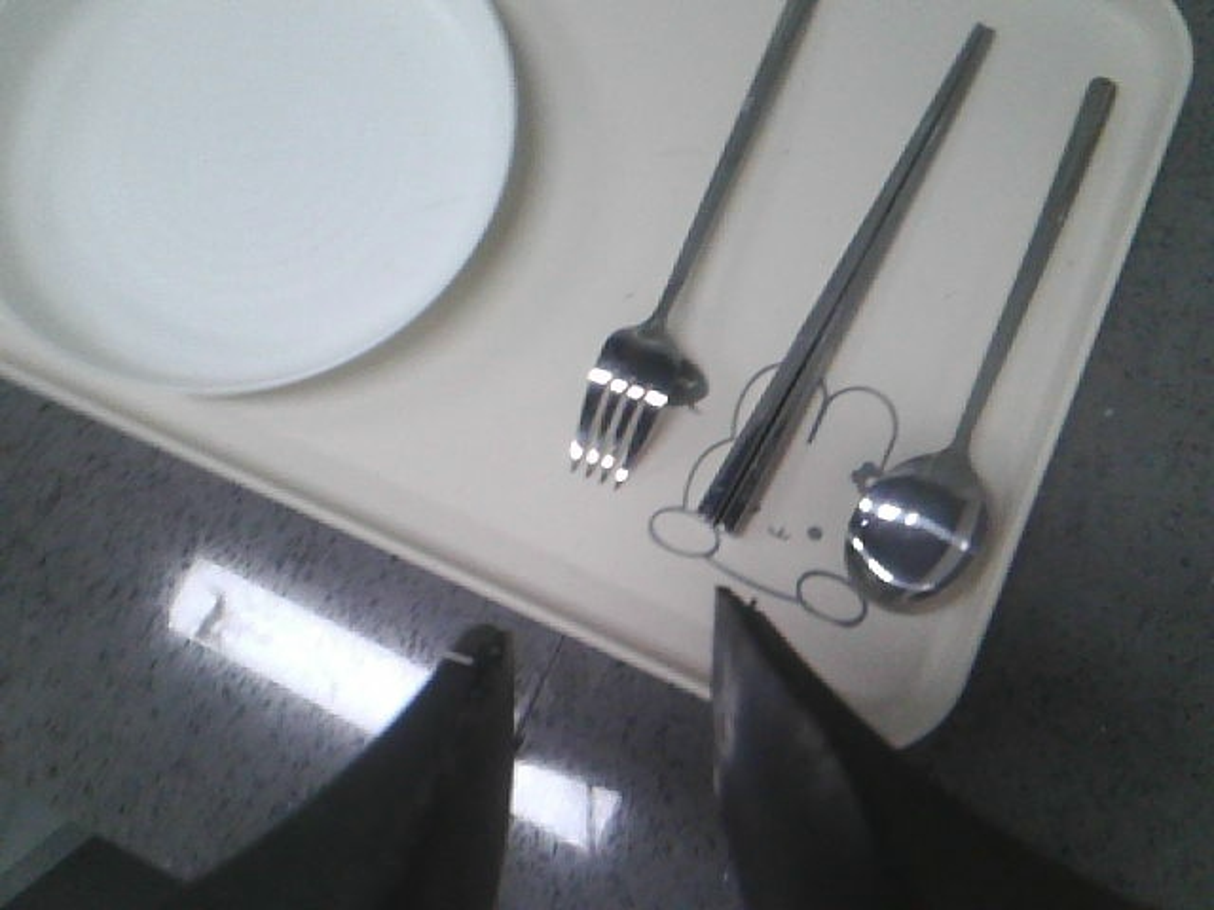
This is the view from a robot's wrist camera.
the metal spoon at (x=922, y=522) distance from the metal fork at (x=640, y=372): 9.3 cm
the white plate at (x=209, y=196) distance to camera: 31.2 cm
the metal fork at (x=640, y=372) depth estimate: 28.8 cm
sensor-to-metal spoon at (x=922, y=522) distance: 26.7 cm
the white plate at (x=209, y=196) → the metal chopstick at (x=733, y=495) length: 19.8 cm
